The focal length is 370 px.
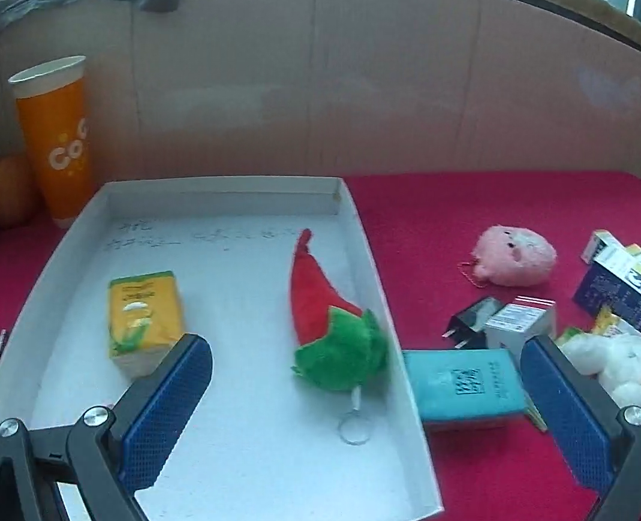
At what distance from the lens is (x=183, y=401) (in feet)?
0.305

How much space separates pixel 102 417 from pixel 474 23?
47.5 cm

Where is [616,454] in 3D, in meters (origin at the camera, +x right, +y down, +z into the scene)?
(0.060, 0.044, 0.051)

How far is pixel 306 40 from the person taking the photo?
1.110 feet

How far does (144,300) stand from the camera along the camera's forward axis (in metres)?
0.231

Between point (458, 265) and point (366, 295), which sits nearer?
point (366, 295)

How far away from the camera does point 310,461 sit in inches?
7.35

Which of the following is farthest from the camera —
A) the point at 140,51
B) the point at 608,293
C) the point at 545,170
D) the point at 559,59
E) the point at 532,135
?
the point at 545,170

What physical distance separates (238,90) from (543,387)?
1.254 ft

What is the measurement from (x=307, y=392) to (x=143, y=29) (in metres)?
0.370

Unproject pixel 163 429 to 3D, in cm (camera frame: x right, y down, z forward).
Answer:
(-4.0, 4.3, 8.1)

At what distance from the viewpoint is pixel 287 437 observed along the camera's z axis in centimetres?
19.7

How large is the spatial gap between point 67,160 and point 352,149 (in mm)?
322

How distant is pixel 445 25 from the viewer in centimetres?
34.2

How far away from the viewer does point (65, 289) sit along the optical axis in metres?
0.254

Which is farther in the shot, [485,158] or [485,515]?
[485,158]

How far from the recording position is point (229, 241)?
332 mm
